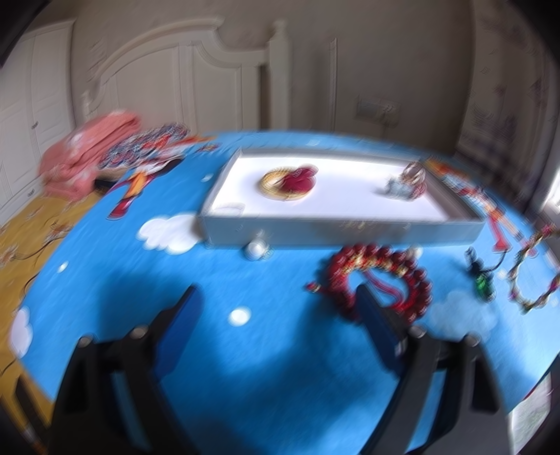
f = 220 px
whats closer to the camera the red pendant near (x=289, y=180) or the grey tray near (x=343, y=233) grey tray
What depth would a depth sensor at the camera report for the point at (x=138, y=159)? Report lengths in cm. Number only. 54.7
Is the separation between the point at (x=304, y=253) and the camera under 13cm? No.
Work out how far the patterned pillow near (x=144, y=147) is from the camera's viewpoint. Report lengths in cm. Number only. 55.3
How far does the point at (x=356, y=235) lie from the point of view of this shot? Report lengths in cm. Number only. 16.8
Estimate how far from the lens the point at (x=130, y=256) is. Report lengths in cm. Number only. 16.8
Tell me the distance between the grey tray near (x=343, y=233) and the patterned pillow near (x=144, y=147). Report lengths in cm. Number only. 67.3
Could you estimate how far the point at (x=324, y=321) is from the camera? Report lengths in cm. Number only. 12.7
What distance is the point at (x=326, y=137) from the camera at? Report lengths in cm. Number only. 46.1
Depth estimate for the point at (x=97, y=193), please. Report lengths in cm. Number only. 64.9
